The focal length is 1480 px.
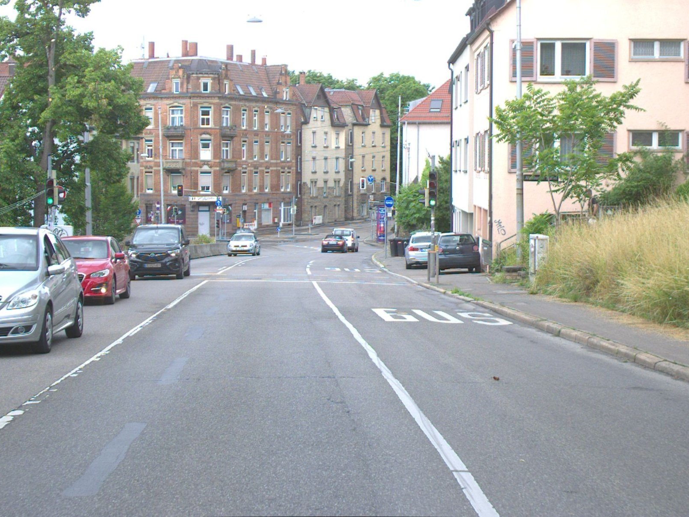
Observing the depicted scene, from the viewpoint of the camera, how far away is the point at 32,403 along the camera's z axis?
42.5ft

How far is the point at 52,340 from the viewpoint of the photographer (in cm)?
1862

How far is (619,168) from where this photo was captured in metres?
40.7

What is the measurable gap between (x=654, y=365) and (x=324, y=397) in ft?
18.9

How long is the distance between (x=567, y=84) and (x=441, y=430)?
3815 cm

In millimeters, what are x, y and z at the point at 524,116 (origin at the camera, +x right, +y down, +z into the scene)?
(5097, -4009, 41958)

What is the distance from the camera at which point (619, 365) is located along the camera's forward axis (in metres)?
17.7

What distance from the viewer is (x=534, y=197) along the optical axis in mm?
43103

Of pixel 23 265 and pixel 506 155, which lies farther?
pixel 506 155

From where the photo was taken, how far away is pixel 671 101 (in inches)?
1897

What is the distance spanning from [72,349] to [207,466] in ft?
32.1

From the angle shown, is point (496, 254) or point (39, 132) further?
point (39, 132)

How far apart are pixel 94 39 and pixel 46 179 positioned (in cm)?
735

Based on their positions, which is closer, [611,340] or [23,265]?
[23,265]

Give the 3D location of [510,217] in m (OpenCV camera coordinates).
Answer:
(5.44, -1.33, 48.62)

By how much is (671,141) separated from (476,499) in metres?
41.4

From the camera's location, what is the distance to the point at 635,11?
48019 mm

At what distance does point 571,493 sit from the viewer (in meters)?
8.80

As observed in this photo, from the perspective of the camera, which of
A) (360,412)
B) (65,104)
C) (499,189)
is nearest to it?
(360,412)

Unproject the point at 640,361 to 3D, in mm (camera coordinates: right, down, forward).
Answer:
(3690, 1278, 18479)

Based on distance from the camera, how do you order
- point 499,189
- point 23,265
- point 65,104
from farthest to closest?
1. point 65,104
2. point 499,189
3. point 23,265

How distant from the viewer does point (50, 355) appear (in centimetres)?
1828

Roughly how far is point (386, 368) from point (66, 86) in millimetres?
45619
